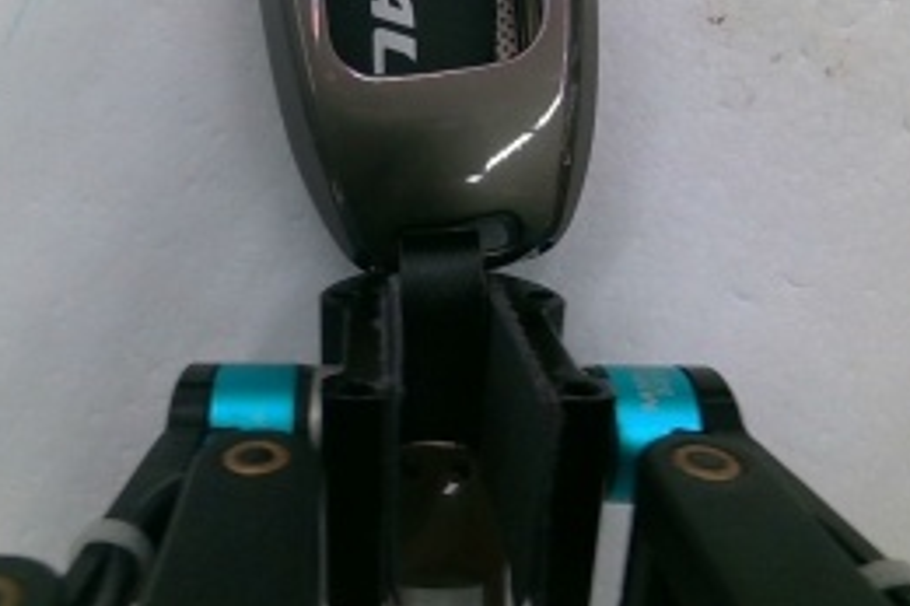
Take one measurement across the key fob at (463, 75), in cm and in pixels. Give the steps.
Physical span ≈ 3.4 cm
Edge pixels: (274, 75), (593, 75)
Apparent span = 593 - 274 = 319 px
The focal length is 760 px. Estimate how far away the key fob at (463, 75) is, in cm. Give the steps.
Distance from the camera = focal length * physical span / apparent span = 760 * 3.4 / 319 = 8.1 cm
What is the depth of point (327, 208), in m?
0.09
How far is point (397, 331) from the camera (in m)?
0.08
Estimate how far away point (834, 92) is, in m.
0.11
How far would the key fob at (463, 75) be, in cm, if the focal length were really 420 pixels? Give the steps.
Distance from the camera = focal length * physical span / apparent span = 420 * 3.4 / 319 = 4.5 cm
